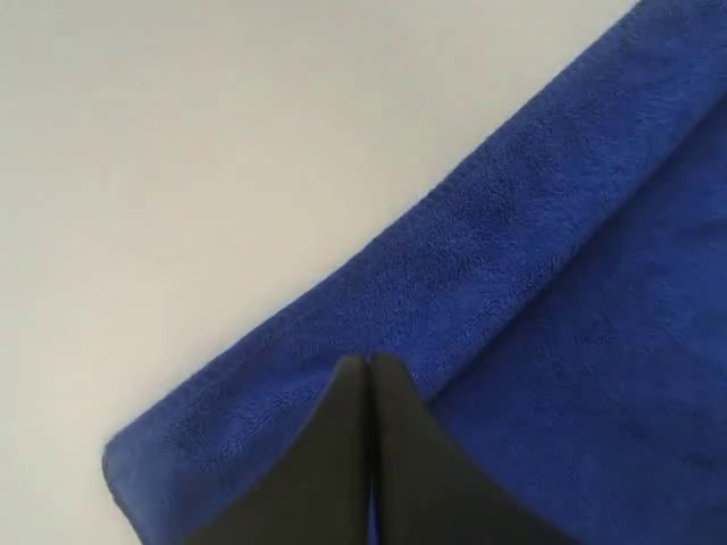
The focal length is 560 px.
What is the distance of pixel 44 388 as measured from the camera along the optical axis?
7.61 inches

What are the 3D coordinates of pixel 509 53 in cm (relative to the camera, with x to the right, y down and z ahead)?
(6.2, -8.1, 23.5)

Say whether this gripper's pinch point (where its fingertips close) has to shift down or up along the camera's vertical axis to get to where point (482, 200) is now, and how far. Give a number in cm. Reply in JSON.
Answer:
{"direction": "up", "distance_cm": 5.1}

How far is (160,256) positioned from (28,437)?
7.4 centimetres

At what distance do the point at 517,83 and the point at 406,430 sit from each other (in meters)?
0.187

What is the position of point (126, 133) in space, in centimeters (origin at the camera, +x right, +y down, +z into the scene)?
(-8.7, -4.2, 20.9)

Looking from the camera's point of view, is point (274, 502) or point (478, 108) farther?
point (478, 108)

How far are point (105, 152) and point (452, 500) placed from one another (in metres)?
0.187

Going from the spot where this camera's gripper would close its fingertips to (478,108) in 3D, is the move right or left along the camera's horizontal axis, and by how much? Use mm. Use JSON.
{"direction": "right", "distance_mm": 47}

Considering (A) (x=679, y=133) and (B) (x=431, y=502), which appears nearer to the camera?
(B) (x=431, y=502)

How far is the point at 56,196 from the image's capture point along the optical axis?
0.203 meters

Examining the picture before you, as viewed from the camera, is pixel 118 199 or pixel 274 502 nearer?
pixel 274 502

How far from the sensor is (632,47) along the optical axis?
0.243 metres

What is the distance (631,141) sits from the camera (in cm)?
23.7

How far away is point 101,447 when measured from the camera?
0.194m

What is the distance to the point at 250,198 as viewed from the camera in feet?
0.698

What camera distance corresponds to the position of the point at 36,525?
18.8 centimetres

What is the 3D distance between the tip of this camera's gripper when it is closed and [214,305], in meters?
0.103

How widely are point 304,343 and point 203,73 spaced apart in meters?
0.110

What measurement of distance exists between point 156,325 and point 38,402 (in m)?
0.045

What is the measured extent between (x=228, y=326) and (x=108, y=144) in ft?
0.264

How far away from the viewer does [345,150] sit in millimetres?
221

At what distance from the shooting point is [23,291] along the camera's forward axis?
197 mm

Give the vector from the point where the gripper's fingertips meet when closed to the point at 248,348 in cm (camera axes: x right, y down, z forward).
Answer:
(-4.3, 0.5, 8.3)

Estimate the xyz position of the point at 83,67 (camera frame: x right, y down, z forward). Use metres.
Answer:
(-0.103, -0.067, 0.210)
